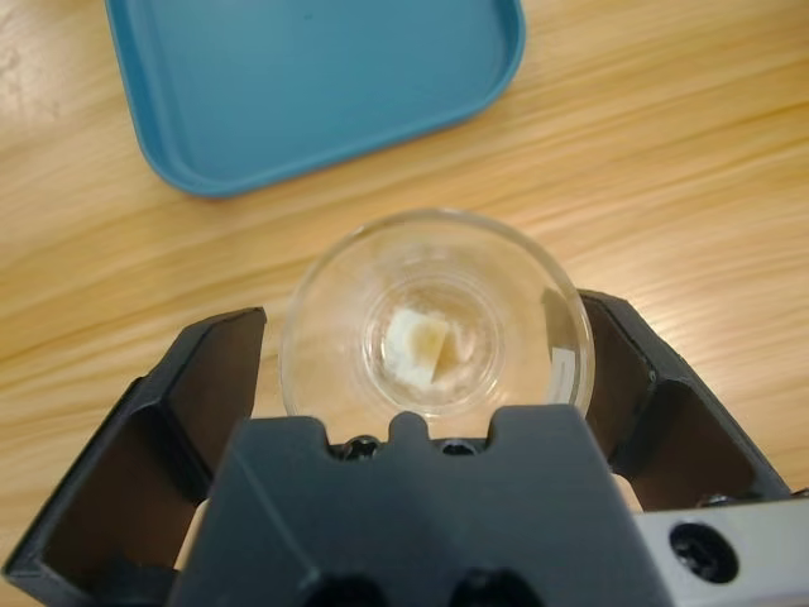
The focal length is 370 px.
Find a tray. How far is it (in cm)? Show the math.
Position in the image: (254, 94)
Endpoints: (128, 98), (496, 98)
Size in pixels = 496 − 128 = 368 px
True size ≈ 16.3 cm
Depth = focal length × true size / size in pixels = 370 × 16.3 / 368 = 16.4 cm
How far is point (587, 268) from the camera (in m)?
0.16
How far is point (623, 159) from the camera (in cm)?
15.7
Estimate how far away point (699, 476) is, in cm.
7.1
